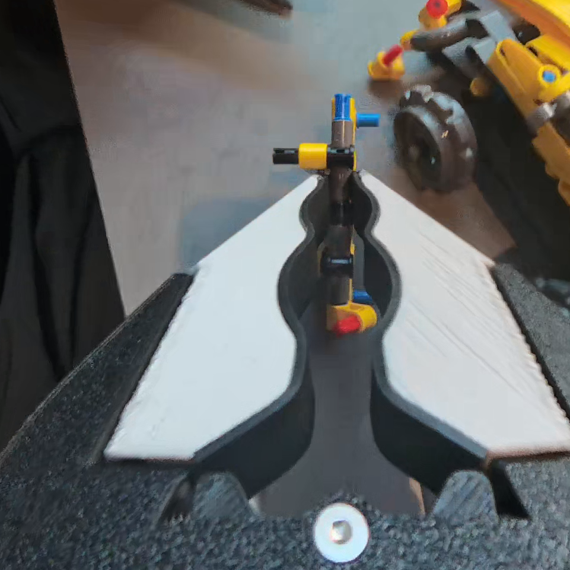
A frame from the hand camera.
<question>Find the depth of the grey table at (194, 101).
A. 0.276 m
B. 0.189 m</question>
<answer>B. 0.189 m</answer>
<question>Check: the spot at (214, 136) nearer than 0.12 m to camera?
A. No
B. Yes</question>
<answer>A. No</answer>
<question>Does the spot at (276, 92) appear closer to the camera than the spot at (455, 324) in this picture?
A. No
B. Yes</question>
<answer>A. No</answer>
